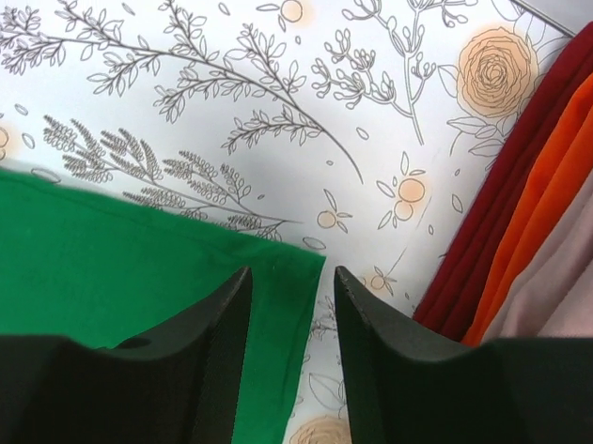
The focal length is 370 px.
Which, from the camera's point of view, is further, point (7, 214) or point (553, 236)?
point (7, 214)

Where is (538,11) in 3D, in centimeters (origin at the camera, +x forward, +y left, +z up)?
(16.7, -11.0, 9.5)

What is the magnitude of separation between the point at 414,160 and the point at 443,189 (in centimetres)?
2.0

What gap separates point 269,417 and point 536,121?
18.5 centimetres

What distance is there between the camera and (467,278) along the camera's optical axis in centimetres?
16.7

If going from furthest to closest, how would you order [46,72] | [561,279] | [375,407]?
1. [46,72]
2. [561,279]
3. [375,407]

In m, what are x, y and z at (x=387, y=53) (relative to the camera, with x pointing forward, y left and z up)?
(0.161, -0.040, 0.073)

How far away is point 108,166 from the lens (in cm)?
15.3

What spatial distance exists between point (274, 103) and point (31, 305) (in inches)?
5.34

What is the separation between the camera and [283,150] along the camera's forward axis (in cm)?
16.2

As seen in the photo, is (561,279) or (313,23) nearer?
(561,279)

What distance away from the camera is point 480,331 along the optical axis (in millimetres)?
146

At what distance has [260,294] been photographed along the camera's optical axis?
17.0 centimetres

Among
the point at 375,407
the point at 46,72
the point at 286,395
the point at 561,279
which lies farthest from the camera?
the point at 286,395

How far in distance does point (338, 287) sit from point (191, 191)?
0.075 metres

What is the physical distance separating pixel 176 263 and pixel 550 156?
16.0 cm

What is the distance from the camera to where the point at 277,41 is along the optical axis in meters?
0.154

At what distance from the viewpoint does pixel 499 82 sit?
169 mm

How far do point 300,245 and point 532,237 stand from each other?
0.304 ft

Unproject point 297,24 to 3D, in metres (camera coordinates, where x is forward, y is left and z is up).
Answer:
(0.154, 0.000, 0.082)

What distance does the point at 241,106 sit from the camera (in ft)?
0.513

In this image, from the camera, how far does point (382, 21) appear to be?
15.9cm
